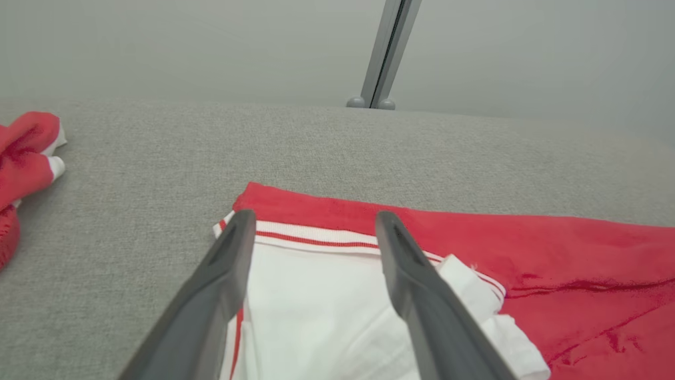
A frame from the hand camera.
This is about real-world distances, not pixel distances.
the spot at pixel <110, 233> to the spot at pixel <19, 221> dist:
5.8cm.
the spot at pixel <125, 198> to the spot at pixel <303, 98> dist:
49.9cm.
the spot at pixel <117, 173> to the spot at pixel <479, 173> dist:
30.9cm.
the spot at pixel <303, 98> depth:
67.0cm.
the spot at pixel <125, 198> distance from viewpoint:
21.7cm.
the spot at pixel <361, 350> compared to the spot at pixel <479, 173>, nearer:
The spot at pixel <361, 350>.
